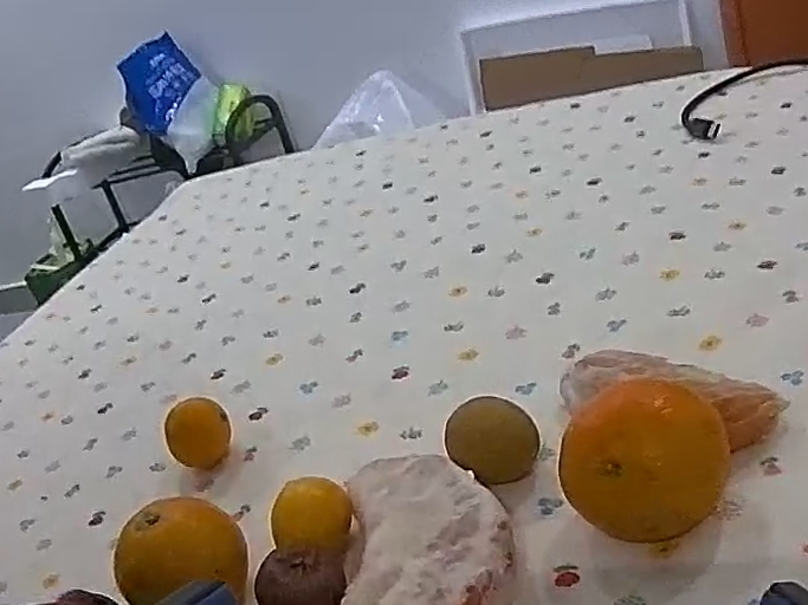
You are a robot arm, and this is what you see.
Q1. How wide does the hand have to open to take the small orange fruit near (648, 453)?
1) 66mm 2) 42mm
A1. 2

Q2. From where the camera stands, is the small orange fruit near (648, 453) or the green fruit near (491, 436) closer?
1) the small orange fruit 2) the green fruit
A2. 1

